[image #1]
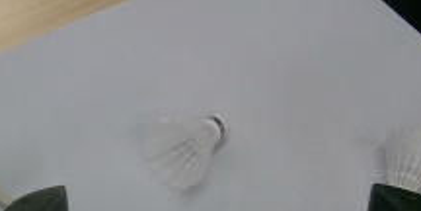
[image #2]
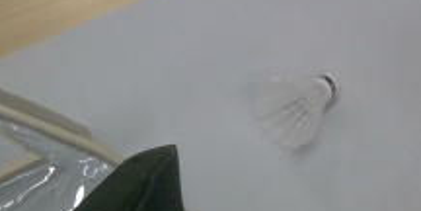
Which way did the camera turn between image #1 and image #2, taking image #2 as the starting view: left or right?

Right

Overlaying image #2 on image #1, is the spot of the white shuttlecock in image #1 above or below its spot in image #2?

Below

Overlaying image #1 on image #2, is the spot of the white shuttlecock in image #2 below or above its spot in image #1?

Above

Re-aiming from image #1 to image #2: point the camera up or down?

Down

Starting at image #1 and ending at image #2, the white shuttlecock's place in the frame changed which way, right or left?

Right

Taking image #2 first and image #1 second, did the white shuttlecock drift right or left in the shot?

Left

